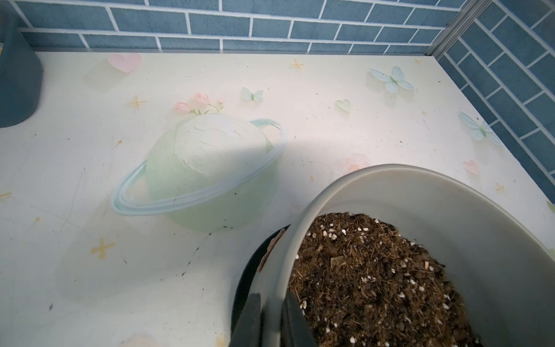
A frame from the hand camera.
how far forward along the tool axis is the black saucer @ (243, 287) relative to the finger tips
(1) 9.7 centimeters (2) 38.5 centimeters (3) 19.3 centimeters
1

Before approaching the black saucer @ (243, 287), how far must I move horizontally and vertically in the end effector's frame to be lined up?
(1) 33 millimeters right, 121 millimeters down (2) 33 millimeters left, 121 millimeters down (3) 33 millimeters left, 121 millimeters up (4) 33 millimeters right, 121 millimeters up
2

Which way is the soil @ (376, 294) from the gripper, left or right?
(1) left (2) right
2

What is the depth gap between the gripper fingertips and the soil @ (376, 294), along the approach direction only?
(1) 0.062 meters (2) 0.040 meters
2

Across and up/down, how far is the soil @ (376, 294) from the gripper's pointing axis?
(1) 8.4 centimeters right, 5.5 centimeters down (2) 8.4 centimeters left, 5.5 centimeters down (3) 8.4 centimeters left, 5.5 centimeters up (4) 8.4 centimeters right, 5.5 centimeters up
1

